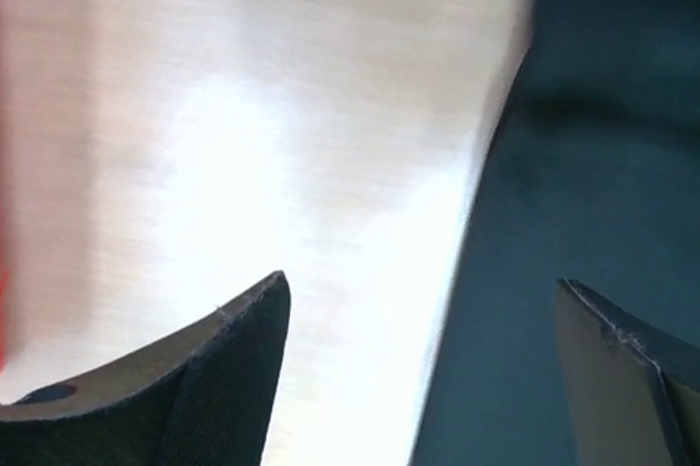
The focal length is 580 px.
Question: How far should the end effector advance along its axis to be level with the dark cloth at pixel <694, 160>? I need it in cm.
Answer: 6.6

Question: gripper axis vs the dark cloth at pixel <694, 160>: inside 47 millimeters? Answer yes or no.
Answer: no

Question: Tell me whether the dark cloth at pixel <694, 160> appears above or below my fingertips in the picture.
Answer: above

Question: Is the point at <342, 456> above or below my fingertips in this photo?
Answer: below

